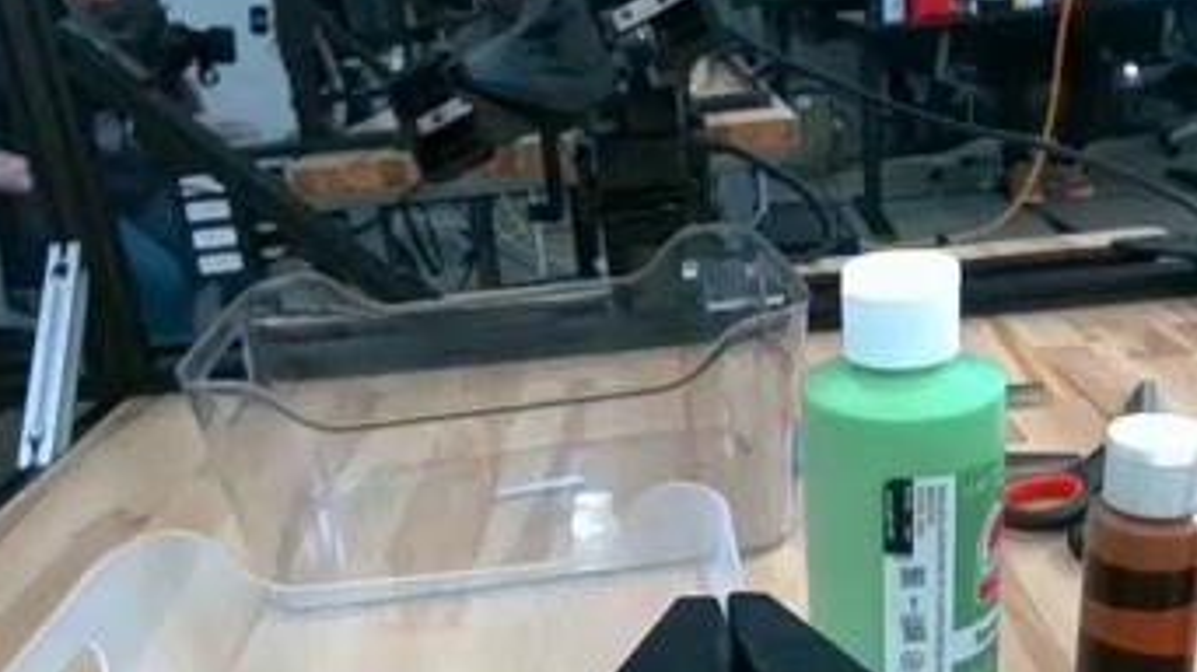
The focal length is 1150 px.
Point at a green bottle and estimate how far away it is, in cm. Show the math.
Pixel: (908, 400)
Endpoints: (807, 497), (999, 503)
Size in the image = √((999 - 807)² + (503 - 497)²) = 192 px
Physical size ≈ 4.4 cm
Depth = focal length · physical size / size in the image = 1150 · 4.4 / 192 = 26.4 cm
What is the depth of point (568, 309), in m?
0.515
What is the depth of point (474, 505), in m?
0.458
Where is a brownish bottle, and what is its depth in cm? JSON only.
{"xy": [1149, 526], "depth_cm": 31.9}
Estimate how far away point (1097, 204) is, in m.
4.438
